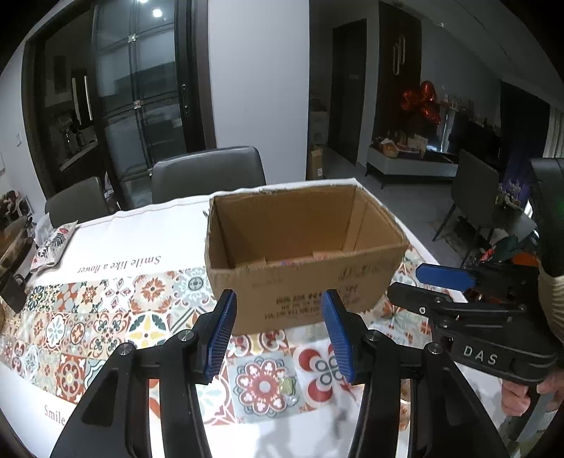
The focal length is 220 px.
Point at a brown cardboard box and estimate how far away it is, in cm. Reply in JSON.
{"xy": [282, 247], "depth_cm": 38.6}
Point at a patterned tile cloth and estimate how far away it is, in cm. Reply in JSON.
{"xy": [292, 364], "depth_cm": 26.4}
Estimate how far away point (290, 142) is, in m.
1.331
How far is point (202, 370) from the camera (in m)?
0.065
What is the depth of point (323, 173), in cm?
248.6
